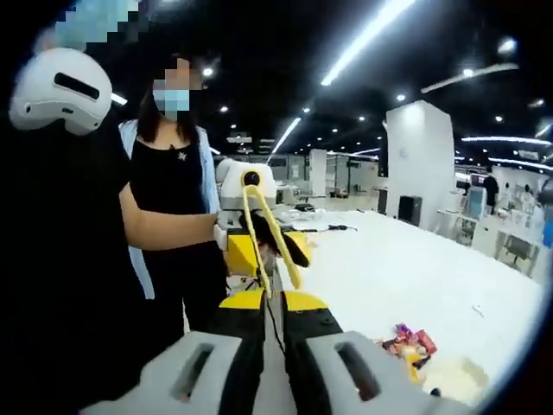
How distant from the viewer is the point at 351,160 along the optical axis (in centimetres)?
520.8

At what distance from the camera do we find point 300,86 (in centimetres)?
263.1

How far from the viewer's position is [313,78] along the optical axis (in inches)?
92.85

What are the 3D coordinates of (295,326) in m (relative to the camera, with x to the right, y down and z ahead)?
(0.010, 0.053, 0.071)

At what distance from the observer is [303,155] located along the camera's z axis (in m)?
5.403

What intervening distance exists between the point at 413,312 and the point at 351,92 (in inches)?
136.59

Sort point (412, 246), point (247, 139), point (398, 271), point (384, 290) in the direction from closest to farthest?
point (384, 290), point (398, 271), point (412, 246), point (247, 139)

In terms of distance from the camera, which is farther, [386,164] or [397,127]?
[386,164]

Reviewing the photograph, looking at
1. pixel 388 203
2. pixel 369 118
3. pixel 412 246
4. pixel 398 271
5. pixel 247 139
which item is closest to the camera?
pixel 398 271

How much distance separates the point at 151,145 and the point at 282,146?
5044mm

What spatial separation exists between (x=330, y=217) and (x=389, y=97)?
2812 mm

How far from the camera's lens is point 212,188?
2.248 ft

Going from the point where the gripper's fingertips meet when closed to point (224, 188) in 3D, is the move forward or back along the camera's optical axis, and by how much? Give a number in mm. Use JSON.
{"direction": "forward", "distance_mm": 103}

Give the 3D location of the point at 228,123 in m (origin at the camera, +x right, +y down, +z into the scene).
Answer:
(-1.195, -2.310, 4.354)

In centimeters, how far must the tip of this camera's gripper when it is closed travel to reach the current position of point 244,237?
5.8

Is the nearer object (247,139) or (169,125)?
(169,125)

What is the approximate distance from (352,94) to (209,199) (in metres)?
3.355

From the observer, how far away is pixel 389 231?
109.7 cm

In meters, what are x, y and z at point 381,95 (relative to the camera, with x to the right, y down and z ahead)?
(1.977, -2.099, 2.408)

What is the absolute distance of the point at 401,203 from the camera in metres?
2.393

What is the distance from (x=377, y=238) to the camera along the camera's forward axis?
985 millimetres

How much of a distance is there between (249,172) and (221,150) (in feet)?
18.375

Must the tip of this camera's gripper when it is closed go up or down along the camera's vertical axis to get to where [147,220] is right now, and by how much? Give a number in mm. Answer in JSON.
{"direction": "up", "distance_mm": 34}

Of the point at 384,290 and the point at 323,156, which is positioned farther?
the point at 323,156

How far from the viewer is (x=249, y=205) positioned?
0.236 m

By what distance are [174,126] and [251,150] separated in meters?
4.953

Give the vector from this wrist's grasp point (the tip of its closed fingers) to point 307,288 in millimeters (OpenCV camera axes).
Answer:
(100, 203, 429)
